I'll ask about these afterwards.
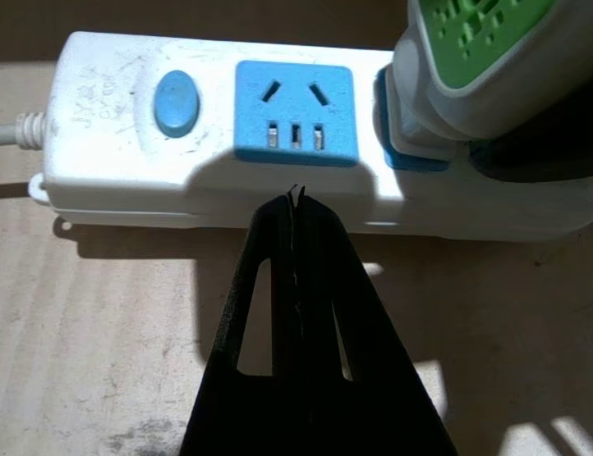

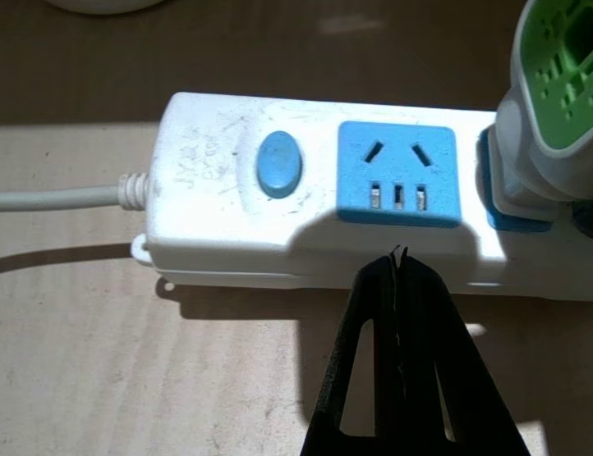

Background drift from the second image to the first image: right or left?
Left.
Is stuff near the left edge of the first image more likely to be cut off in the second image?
No.
